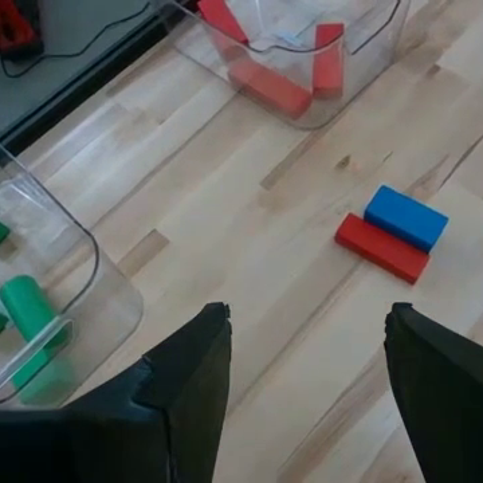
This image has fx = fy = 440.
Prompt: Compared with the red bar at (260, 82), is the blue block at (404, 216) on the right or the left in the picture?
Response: Right

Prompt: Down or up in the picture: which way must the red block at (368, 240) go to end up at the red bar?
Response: Up

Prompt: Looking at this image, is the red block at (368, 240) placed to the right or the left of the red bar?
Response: Right

